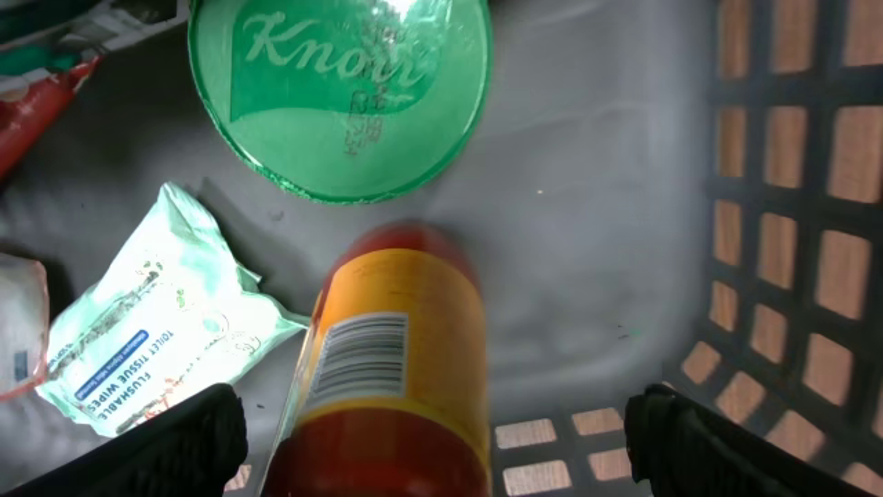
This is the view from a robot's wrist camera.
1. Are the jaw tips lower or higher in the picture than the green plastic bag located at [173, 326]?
Lower.
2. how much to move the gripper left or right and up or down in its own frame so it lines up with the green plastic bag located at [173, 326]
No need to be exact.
11 cm to the left and 4 cm down.
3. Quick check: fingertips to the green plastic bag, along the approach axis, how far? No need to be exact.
8 cm.
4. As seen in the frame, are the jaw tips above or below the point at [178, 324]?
Below.
